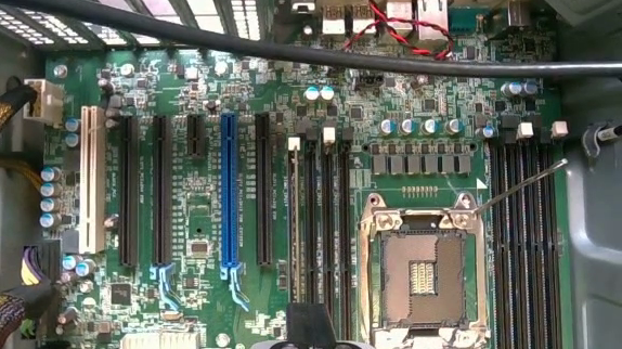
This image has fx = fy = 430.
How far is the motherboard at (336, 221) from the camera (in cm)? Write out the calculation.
True size ≈ 32.0 cm
Edge pixels: (44, 230), (566, 214)
Size in the image = sqrt((566 - 44)^2 + (230 - 214)^2) = 522 px
Distance = focal length * true size / size in the image = 430 * 32.0 / 522 = 26.4 cm
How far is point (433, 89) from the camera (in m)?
0.26
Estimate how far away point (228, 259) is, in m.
0.25
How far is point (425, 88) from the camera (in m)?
0.26
